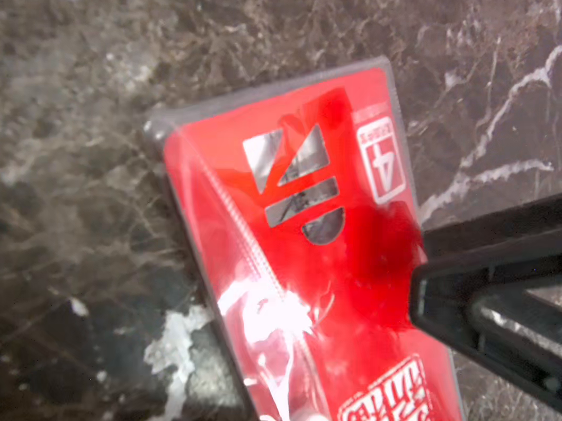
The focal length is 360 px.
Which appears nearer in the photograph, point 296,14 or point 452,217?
point 296,14

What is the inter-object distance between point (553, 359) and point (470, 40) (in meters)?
0.135

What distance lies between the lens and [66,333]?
2.77 inches

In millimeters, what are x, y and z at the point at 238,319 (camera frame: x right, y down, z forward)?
(-11, 26, 87)

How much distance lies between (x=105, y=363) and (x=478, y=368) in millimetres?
159

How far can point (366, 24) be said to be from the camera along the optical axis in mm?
131

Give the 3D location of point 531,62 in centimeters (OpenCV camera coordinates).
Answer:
(12.8, -7.0, 20.3)

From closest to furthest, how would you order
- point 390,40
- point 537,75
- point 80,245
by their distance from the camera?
point 80,245 < point 390,40 < point 537,75

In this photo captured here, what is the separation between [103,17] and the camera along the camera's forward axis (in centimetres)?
8.1

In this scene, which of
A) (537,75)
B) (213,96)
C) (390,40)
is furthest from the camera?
(537,75)

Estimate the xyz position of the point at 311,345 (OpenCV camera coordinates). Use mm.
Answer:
(8, 36, 97)

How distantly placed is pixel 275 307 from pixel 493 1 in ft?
0.576

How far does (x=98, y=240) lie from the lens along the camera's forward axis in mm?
76

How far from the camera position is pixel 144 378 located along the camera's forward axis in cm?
7.8

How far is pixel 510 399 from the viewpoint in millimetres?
176

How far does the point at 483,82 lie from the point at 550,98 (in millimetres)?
70

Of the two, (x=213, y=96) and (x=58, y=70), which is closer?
(x=58, y=70)

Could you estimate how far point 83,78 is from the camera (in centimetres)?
7.8

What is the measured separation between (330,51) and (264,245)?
0.217ft

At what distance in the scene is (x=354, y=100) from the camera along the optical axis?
0.356 feet

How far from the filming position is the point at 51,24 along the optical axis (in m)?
0.075

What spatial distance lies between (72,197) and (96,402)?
43 mm

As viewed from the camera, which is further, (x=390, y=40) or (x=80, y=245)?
(x=390, y=40)
